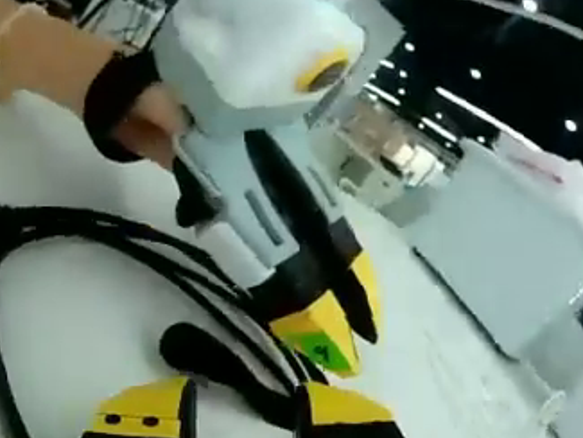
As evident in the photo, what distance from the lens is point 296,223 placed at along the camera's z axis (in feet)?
0.621

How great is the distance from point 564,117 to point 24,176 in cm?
509.6

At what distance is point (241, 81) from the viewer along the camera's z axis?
133mm

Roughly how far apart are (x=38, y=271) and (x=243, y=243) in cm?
8.6

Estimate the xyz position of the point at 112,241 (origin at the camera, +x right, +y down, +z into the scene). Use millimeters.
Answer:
(-87, 12, 169)

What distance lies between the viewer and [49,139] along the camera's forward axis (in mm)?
203

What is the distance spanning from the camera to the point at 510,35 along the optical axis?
333.5 centimetres

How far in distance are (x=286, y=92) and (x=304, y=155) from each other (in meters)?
0.056

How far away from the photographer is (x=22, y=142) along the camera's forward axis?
0.584 feet

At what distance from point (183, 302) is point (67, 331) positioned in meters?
0.068

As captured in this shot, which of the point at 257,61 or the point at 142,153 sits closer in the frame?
the point at 257,61

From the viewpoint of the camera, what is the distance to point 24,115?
20.0cm

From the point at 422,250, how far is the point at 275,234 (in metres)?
0.735

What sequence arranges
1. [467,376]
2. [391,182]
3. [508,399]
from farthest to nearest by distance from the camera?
[391,182], [508,399], [467,376]

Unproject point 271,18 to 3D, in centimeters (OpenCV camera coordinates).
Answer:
(-0.6, -7.3, 12.6)

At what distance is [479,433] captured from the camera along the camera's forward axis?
27.4 centimetres

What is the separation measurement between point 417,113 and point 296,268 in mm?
5550

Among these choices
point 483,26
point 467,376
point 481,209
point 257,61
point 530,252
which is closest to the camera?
point 257,61

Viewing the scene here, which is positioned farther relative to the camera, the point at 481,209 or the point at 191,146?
the point at 481,209

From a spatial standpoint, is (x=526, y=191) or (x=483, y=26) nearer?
(x=526, y=191)

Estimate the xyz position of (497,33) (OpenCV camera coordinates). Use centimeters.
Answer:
(241.8, -206.1, 349.7)

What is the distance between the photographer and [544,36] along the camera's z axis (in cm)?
286.2

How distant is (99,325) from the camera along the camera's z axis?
0.426ft
